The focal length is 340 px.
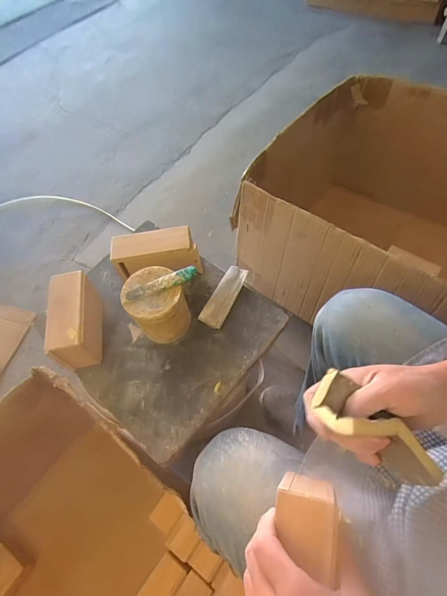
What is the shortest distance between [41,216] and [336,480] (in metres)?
1.226

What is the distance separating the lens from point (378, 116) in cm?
80.6

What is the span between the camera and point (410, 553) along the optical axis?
1.007ft

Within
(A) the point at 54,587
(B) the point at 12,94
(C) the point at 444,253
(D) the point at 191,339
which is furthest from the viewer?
(B) the point at 12,94

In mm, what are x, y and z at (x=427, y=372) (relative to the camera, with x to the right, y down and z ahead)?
(179, 65, 300)

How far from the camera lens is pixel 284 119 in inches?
49.34

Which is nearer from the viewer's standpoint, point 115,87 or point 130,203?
point 130,203

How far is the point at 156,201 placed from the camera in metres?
1.204

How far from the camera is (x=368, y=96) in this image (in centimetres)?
84.0

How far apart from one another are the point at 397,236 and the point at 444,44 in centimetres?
73.5

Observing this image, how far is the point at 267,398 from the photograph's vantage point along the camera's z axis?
2.681 feet

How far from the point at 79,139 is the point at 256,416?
130.7cm

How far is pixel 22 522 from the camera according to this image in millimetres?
751

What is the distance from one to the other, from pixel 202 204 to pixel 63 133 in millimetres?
734

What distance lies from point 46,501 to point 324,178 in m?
1.086

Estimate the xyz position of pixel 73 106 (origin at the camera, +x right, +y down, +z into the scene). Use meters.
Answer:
(-0.679, -0.870, 1.550)

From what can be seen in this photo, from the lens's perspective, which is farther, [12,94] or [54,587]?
[12,94]

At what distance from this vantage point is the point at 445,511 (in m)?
0.295

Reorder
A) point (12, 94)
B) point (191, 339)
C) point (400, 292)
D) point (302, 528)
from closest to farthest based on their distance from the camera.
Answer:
point (302, 528)
point (191, 339)
point (400, 292)
point (12, 94)

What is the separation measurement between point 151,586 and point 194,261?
1.838 ft

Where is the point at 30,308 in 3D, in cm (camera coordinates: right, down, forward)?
(-57.7, 3.1, 102.2)

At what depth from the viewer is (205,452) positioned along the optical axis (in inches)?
16.41

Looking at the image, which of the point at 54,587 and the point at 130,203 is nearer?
the point at 54,587
